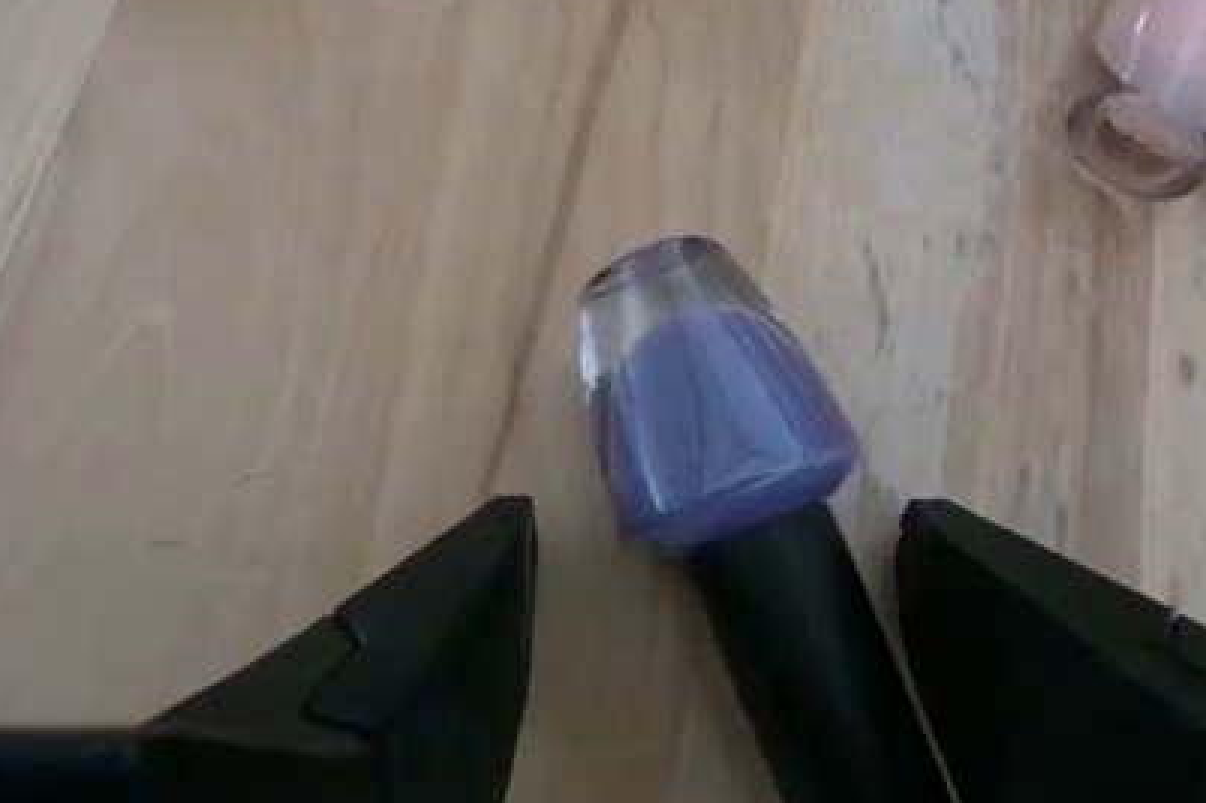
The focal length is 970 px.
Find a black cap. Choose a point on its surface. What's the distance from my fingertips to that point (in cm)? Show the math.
Where the fingertips would meet: at (710, 531), depth ≈ 10.9 cm
Black cap: at (819, 696), depth ≈ 9.2 cm
Ahead = object depth − fingertip depth = 9.2 − 10.9 = -1.7 cm
Right of the fingertips ≈ 0.9 cm
Down from the fingertips ≈ 1.3 cm
Straight-line distance = √(ahead² + right² + down²) = √((-1.7)² + 0.9² + 1.3²) = 2.3 cm
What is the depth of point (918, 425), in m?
0.12
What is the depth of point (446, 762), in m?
0.07
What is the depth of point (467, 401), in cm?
11.7
